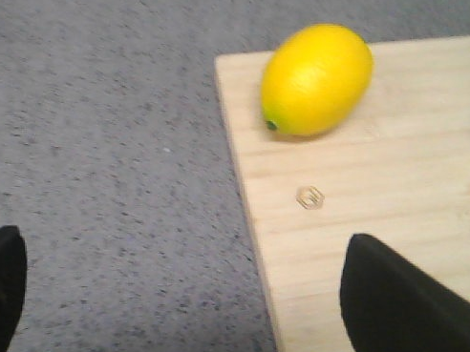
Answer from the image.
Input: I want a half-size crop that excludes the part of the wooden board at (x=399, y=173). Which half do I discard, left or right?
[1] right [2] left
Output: 1
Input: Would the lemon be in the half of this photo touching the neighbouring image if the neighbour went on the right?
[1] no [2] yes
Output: 2
